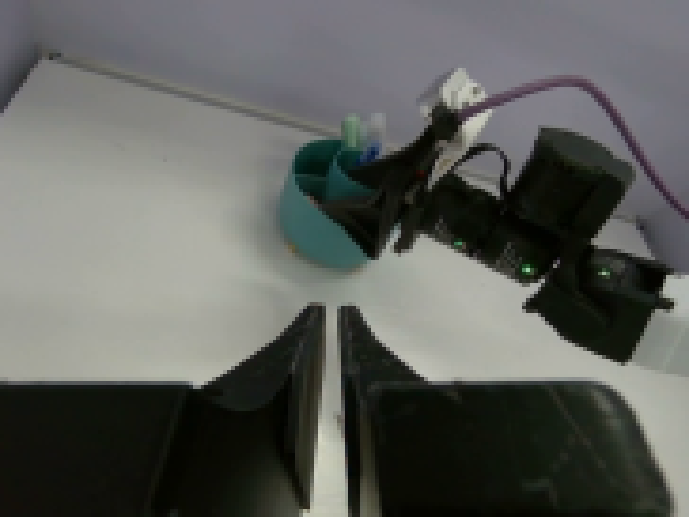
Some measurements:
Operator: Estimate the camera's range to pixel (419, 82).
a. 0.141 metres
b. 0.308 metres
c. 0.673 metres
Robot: c. 0.673 metres
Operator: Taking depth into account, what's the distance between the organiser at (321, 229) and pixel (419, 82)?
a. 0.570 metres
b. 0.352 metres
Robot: b. 0.352 metres
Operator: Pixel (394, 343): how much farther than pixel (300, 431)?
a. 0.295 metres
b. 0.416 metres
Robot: b. 0.416 metres
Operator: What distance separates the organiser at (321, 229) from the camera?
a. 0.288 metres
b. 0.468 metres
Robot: b. 0.468 metres
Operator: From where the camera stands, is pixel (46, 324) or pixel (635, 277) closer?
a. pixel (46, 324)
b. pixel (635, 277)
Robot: b. pixel (635, 277)
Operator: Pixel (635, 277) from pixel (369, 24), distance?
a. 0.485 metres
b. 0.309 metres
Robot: a. 0.485 metres
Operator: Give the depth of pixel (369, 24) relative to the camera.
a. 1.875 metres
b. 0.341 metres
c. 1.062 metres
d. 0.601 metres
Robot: d. 0.601 metres
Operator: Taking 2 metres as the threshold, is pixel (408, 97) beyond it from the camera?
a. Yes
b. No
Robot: b. No
